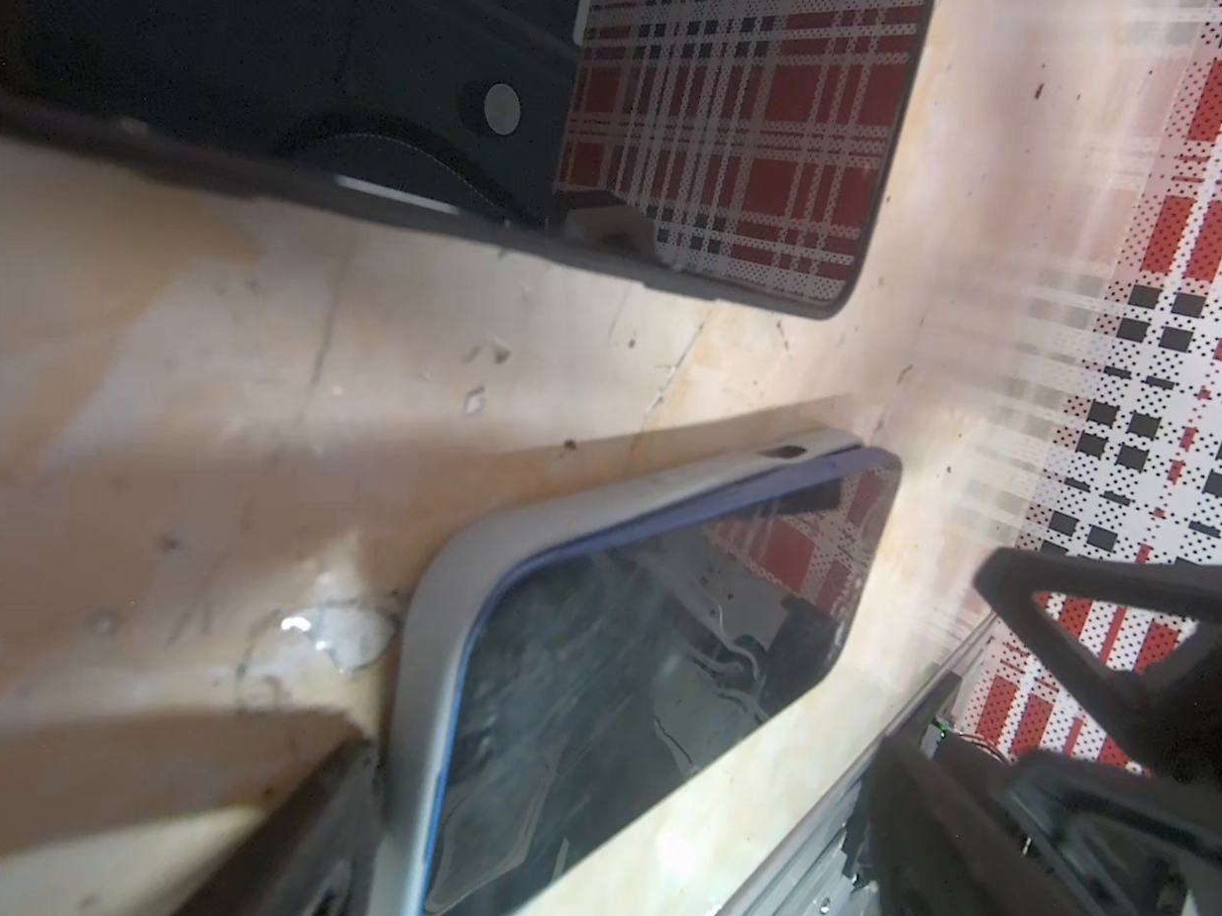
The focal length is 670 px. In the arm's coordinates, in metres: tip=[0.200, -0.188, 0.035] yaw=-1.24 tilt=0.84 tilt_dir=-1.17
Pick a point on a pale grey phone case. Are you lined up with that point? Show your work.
Pale grey phone case: at (442, 635)
Spot straight below the gripper: (539, 722)
Gap right in the image: about -0.012 m
Gap up in the image: about 0.022 m
Image right, in the arm's axes = (cos(yaw), sin(yaw)) = (cos(-1.24), sin(-1.24)) = (0.325, -0.946)
Image up, in the arm's axes = (-sin(yaw), cos(yaw)) = (0.946, 0.325)
Move = gap right * image right + gap up * image up = -0.012 * (0.325, -0.946) + 0.022 * (0.946, 0.325) = (0.017, 0.019) m
Goal = tip + move = (0.200, -0.188) + (0.017, 0.019) = (0.217, -0.169) m
Length of the move = sqrt(0.017^2 + 0.019^2) = 0.025 m
Lined up (within 0.02 m)? 0.025 >= 0.02, so no
